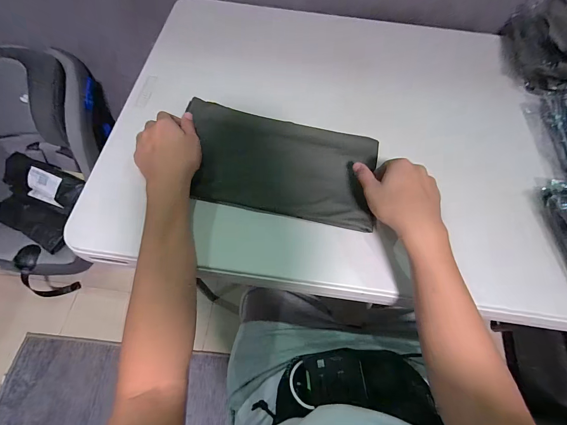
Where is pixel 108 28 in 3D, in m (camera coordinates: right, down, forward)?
(-0.485, -0.512, 0.783)

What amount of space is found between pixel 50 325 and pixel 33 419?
0.284 meters

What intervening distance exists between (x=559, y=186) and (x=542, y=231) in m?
0.074

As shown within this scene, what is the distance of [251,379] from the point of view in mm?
488

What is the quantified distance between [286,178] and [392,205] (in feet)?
0.567

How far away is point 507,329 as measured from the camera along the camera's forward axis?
1034 millimetres

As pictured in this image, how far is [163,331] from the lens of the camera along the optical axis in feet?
1.069

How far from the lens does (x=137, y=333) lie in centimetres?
31.3

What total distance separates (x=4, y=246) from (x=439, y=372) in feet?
4.408

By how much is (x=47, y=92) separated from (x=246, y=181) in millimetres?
685

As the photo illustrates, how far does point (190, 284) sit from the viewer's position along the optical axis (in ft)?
1.183

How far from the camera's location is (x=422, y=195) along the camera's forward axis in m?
0.334

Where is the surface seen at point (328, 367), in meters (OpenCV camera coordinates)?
(0.064, 0.219, 0.409)

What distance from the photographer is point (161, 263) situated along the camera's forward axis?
33.9 centimetres

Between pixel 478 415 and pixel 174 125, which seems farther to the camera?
pixel 174 125

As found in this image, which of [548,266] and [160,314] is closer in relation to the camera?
[160,314]

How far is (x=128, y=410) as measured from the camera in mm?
280

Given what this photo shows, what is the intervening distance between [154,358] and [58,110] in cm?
78.5

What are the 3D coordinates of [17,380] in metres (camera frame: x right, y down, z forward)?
(-0.875, 0.552, 0.935)

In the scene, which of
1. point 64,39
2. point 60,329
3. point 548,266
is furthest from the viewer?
point 60,329

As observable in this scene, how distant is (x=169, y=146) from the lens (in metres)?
0.383

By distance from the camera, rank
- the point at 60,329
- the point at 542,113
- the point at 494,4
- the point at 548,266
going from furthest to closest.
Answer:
the point at 60,329 > the point at 494,4 > the point at 542,113 > the point at 548,266

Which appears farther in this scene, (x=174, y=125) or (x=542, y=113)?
(x=542, y=113)
